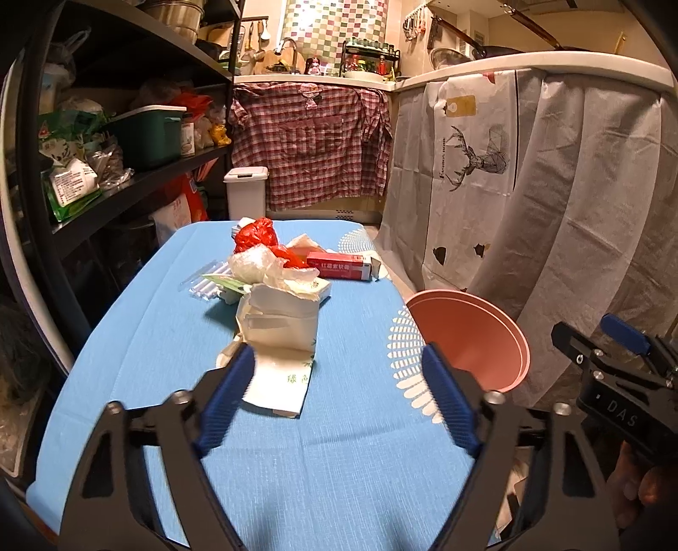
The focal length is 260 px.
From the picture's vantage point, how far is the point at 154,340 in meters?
0.26

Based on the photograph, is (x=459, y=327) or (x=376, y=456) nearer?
(x=376, y=456)

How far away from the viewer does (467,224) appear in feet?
2.06

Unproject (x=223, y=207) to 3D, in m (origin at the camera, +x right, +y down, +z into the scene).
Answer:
(-0.613, -0.364, 1.245)

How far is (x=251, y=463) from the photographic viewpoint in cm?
17.0

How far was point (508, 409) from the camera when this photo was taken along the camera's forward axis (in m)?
0.06

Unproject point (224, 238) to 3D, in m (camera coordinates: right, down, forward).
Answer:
(-0.249, -0.081, 0.524)

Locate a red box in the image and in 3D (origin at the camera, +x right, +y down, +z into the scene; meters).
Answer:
(341, 267), at (0.004, -0.014, 0.423)

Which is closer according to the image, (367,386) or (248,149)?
(367,386)

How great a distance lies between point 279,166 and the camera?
120.3cm

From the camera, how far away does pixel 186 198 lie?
770 mm

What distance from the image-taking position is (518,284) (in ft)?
1.47

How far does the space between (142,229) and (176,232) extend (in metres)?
0.12

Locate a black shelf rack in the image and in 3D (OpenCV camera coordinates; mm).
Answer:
[140, 178], at (-423, -209, 407)

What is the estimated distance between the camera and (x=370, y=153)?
1258 mm

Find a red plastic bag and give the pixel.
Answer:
(259, 240)

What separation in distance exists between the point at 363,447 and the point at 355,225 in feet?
1.73

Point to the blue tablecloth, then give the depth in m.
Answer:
[170,331], 0.283 m

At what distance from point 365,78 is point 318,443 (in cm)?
151.7

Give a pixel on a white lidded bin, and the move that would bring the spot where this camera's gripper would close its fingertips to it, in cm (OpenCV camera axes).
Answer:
[246,191], offset (-40.3, -40.2, 90.9)

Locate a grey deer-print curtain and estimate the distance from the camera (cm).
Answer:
(530,170), 37.3 cm

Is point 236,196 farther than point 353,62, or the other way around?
point 353,62

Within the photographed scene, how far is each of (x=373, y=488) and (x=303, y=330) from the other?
0.17m
